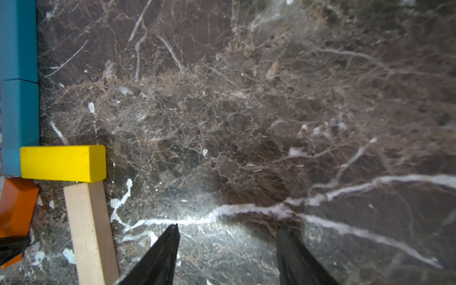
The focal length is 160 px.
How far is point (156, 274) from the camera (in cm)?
6.8
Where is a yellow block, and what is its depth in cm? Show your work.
Position in the image: (73, 162)
Endpoints: (62, 146), (63, 180)
Span in the image = sqrt((63 - 62)**2 + (180 - 146)**2) = 34 px
True span ~ 2.9 cm
Distance from the camera = focal length * true span / span in the image = 160 * 2.9 / 34 = 13.6 cm
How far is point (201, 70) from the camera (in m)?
0.125
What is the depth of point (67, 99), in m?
0.161
